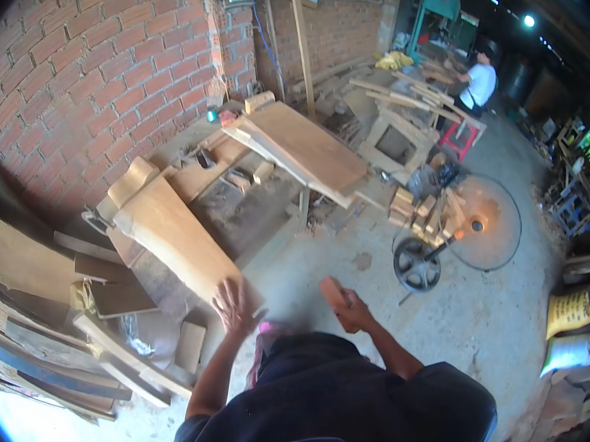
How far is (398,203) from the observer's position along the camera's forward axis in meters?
1.57

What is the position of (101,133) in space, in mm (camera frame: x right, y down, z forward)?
(-940, -429, 779)

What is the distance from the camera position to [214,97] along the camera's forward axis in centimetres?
123.0

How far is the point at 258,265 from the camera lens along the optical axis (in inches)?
52.78

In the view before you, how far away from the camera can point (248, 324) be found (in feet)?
1.75

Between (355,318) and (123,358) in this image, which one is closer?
(355,318)

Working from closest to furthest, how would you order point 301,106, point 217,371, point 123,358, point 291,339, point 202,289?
point 217,371 < point 291,339 < point 202,289 < point 123,358 < point 301,106

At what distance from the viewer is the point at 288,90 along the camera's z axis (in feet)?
5.60

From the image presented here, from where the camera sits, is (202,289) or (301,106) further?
(301,106)

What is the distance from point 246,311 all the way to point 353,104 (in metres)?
1.82

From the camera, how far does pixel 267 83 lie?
5.174 ft

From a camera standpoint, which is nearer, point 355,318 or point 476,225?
point 355,318

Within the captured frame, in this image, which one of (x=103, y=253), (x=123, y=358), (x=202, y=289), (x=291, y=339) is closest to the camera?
(x=291, y=339)

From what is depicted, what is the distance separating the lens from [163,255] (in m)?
0.63

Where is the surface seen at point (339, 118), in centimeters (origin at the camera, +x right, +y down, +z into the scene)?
(36.2, -83.8, 174.7)

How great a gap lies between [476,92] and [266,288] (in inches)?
94.35

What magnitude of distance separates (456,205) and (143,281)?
2.08 metres

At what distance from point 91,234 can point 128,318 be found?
50.2 cm

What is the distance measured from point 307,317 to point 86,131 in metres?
1.54

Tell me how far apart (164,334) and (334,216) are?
4.131ft

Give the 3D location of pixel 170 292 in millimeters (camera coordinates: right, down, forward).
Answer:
(-374, 213, 605)

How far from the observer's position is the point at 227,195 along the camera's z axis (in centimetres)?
77.9

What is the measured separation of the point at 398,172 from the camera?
67.85 inches
